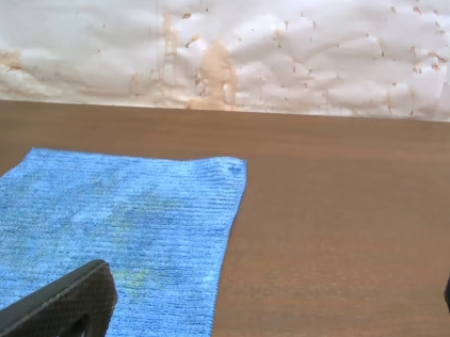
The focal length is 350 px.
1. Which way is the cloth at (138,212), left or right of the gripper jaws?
left
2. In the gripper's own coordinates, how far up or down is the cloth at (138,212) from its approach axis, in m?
down by 0.151 meters
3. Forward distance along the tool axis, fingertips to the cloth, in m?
0.226 meters
